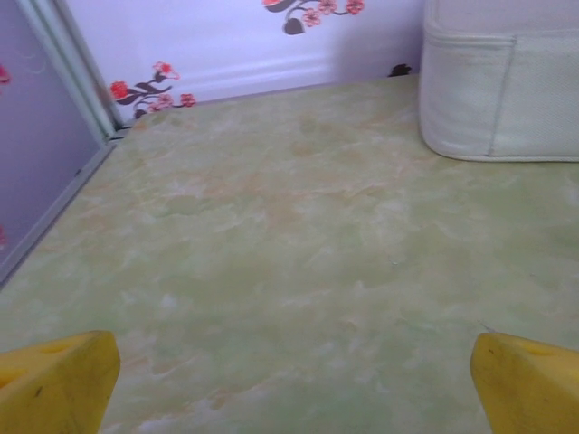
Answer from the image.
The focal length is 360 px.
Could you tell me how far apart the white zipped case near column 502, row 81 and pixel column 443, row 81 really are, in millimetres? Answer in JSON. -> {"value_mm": 38}
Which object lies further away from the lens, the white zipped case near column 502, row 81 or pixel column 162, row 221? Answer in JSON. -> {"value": "pixel column 162, row 221"}
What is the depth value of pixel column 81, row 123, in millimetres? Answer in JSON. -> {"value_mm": 476}
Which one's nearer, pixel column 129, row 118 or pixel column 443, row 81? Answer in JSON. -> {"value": "pixel column 443, row 81"}
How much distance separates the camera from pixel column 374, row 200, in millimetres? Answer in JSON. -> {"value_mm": 258}
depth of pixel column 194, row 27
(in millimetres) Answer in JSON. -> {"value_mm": 434}
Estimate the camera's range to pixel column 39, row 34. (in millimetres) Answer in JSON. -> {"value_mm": 416}
